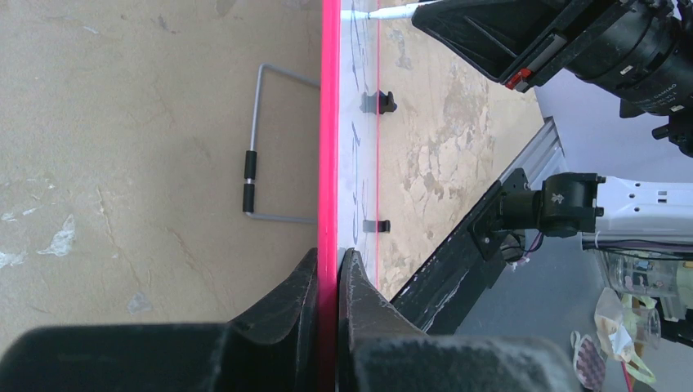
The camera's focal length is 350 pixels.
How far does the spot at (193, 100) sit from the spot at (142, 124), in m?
It comes to 0.047 m.
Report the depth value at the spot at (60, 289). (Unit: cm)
The camera is 24.4 cm from the spot at (60, 289).
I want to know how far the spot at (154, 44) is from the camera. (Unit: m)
Maybe 0.292 m.
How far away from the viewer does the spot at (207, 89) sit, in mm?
It's about 316 mm away.
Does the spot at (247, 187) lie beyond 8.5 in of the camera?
Yes.
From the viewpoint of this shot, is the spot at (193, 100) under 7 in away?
No.
